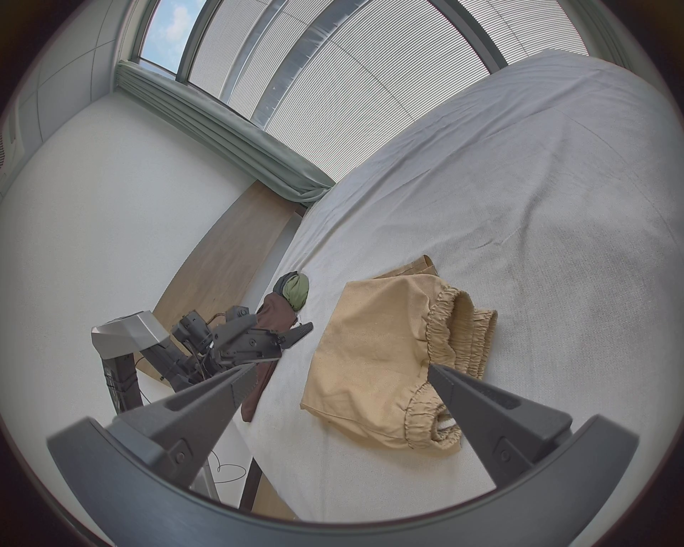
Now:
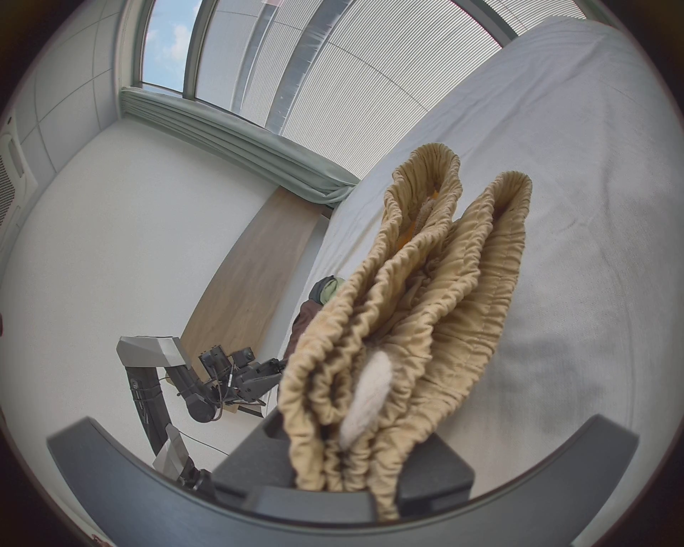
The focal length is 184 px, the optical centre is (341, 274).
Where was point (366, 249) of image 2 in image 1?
[329, 250]
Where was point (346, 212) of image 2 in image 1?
[317, 213]
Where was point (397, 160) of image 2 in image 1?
[367, 171]
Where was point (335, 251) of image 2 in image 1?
[302, 249]
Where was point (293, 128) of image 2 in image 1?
[280, 121]
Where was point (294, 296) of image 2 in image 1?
[260, 288]
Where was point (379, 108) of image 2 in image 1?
[362, 117]
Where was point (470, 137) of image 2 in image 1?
[430, 159]
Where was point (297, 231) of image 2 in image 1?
[269, 226]
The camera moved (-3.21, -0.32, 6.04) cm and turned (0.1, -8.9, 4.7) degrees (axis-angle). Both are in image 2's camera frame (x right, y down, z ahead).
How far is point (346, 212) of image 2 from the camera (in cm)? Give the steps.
Match in image 1: (317, 213)
Lens distortion: small
Corrected for the turn = (317, 213) rotated by (-0.1, 8.9, -4.7) degrees = (341, 215)
Parallax in x = 341 − 346 = -5 px, too small to triangulate
Depth ≈ 103.9 cm
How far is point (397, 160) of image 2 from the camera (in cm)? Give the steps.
Match in image 1: (367, 171)
Lens distortion: too large to triangulate
Depth ≈ 73.7 cm
